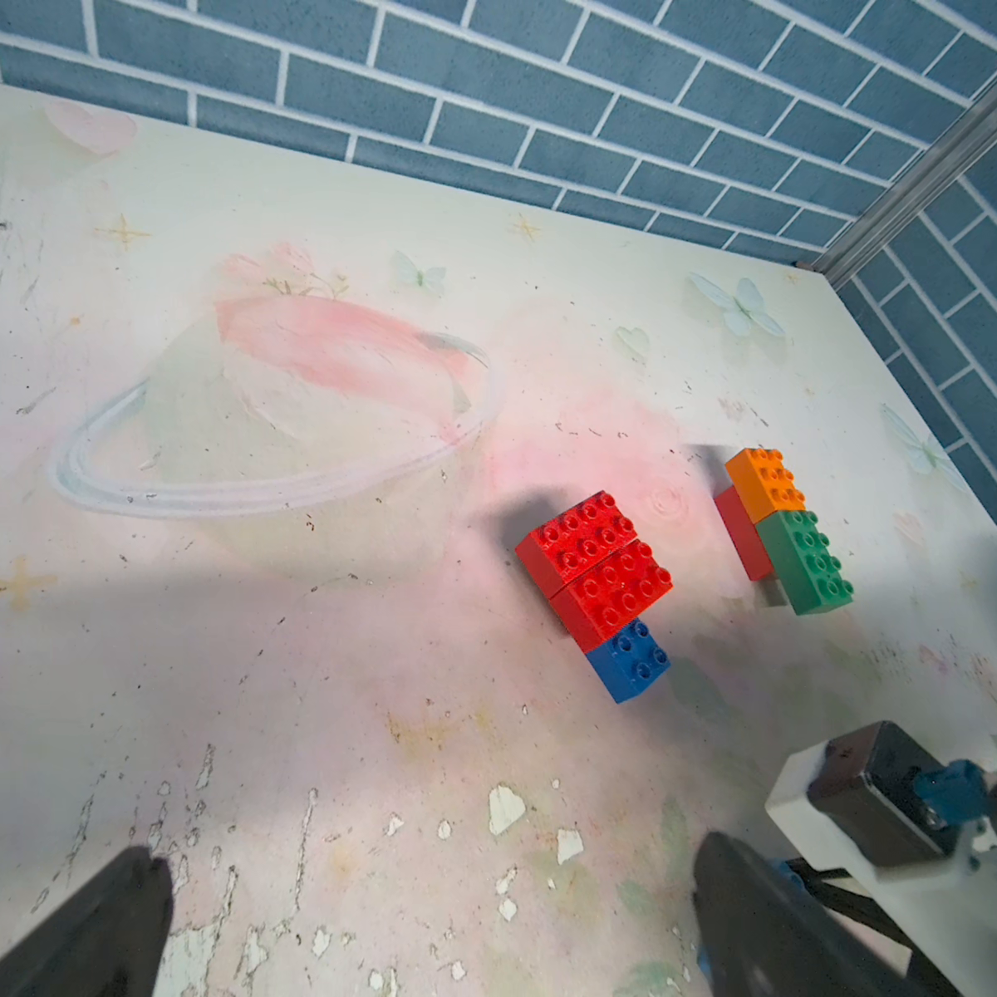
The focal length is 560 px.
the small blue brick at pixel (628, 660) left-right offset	right 10.2cm
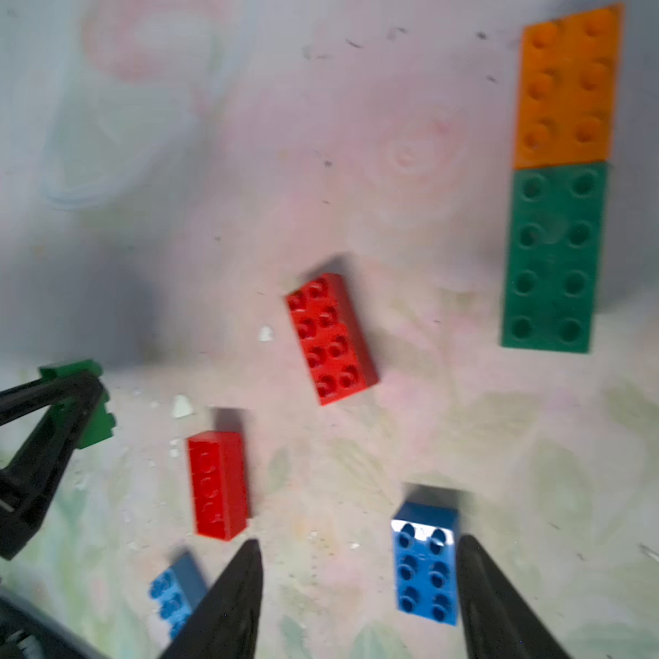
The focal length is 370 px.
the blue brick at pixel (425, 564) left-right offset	right 3.7cm
